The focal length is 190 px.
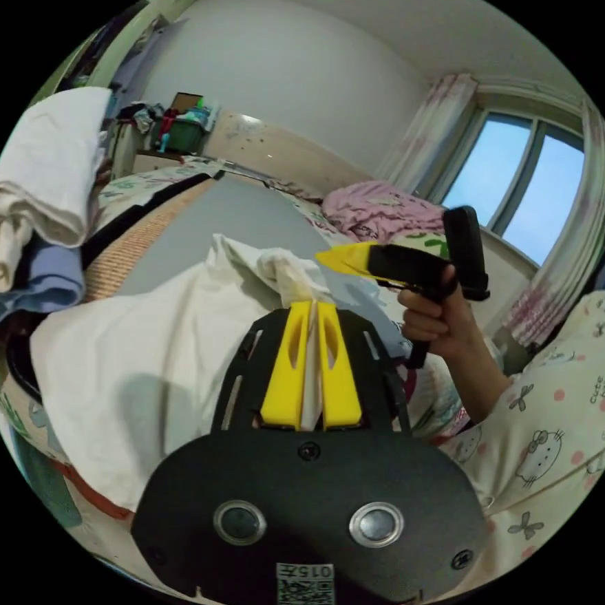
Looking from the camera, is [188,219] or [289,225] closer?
[188,219]

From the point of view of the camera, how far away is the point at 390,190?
1232mm

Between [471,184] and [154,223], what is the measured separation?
2.304 m

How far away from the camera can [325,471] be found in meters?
0.041

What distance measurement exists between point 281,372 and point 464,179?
2.350m

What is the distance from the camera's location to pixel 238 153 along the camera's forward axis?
1.552m

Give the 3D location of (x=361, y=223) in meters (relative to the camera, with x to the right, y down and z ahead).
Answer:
(0.314, -0.429, 0.968)

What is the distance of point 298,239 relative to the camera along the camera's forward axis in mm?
512

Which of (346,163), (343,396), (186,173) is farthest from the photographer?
(346,163)

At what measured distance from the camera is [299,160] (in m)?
1.745

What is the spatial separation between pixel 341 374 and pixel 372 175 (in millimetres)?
2672

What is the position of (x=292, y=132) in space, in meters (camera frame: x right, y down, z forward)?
(-0.136, -1.765, 1.549)

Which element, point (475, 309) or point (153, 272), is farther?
point (475, 309)

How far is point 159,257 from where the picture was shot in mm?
230

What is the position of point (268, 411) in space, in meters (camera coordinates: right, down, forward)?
(-0.013, 0.039, 0.063)

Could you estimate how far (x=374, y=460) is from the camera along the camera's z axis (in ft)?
0.137

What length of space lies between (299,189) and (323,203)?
299 millimetres

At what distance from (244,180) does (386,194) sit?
1.047 meters

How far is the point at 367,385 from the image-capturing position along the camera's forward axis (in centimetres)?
7.0

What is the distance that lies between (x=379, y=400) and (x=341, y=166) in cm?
245.9

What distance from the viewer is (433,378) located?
0.308m

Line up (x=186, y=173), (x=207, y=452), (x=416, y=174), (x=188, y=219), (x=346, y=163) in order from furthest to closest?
(x=346, y=163) → (x=416, y=174) → (x=186, y=173) → (x=188, y=219) → (x=207, y=452)

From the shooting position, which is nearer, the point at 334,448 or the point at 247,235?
the point at 334,448
